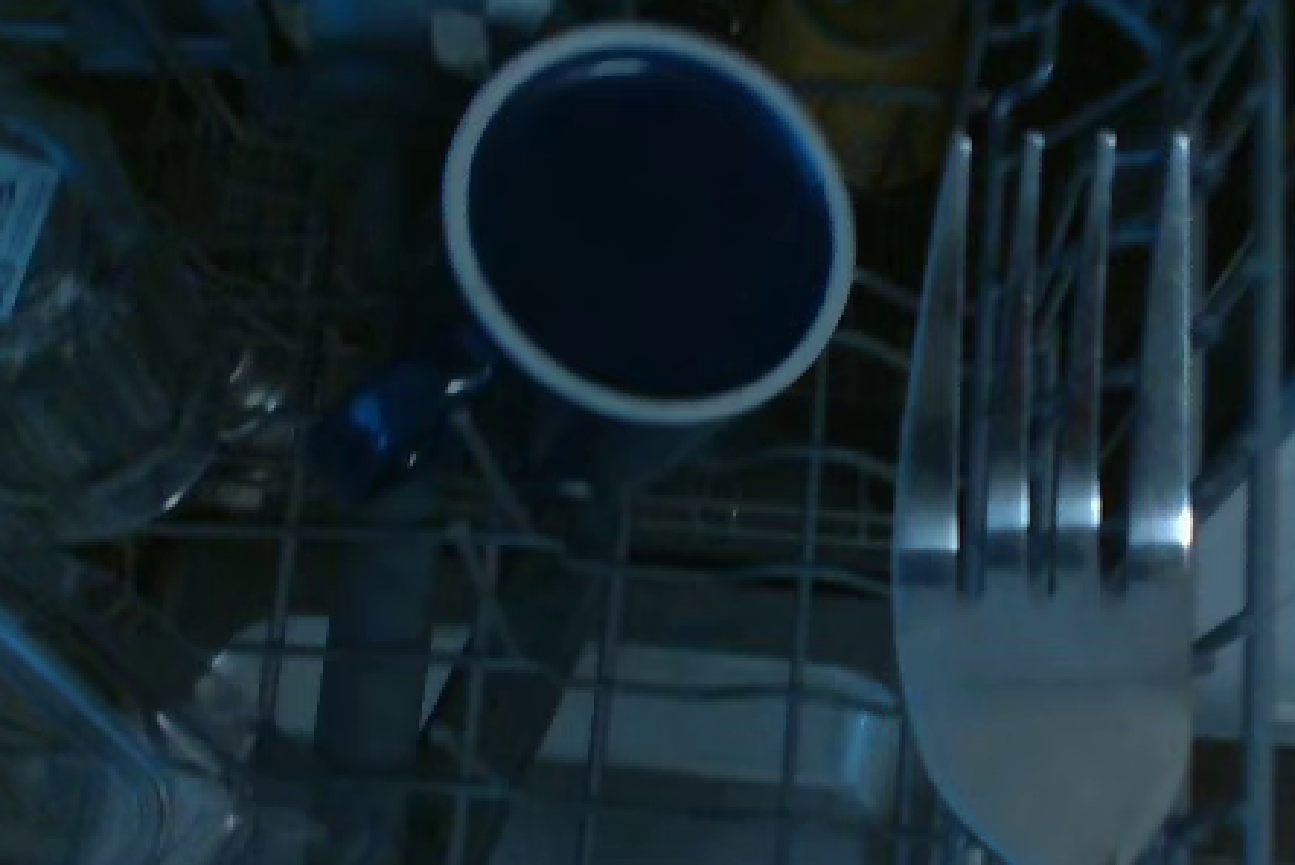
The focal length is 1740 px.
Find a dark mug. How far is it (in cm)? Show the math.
Position in the image: (647, 205)
Edges: (530, 480), (728, 52)
Span in pixels = √((728 − 530)² + (480 − 52)²) = 472 px
Physical span ≈ 10.5 cm
Depth = focal length × physical span / span in pixels = 1740 × 10.5 / 472 = 38.7 cm
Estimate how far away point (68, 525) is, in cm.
41.5
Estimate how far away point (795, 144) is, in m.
0.358
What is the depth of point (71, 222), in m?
0.339
